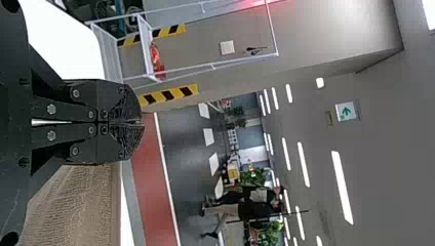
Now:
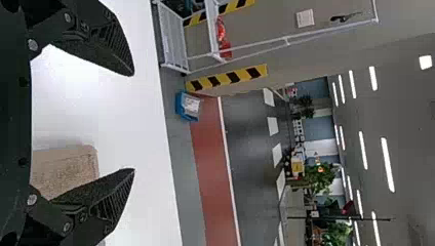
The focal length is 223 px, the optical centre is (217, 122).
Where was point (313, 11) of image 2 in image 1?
[233, 42]
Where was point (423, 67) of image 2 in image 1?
[318, 86]
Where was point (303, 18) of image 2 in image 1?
[225, 47]
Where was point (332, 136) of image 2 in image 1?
[263, 143]
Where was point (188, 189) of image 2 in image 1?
[127, 204]
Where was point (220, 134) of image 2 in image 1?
[157, 148]
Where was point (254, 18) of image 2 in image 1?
[185, 44]
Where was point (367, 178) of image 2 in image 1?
[291, 178]
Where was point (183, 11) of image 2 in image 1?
[116, 32]
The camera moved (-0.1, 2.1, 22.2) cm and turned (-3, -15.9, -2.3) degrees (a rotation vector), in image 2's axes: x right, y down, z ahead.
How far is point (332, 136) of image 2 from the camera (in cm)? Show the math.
Same point in image 1: (263, 143)
Lens distortion: small
With the camera's turn undone = (263, 143) rotated by (3, 15.9, 2.3) degrees = (332, 136)
Shift in x = 332 - 332 = 0 px, too small to triangulate
Depth by eye ≈ 1285.0 cm
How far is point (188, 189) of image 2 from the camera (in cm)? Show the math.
Same point in image 1: (127, 204)
Lens distortion: small
With the camera's turn undone = (127, 204) rotated by (3, 15.9, 2.3) degrees = (191, 184)
Shift in y = 184 - 189 = -5 px, too small to triangulate
Depth by eye ≈ 201.8 cm
